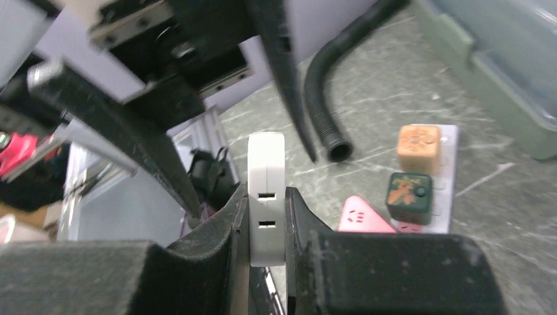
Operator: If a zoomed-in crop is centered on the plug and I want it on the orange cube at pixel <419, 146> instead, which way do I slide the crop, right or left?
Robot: right
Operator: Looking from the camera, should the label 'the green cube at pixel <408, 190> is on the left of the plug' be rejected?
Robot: yes
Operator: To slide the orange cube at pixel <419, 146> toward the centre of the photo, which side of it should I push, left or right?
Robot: right
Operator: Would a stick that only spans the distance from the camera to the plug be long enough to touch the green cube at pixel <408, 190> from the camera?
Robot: no
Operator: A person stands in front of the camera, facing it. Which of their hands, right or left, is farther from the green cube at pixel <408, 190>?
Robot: right
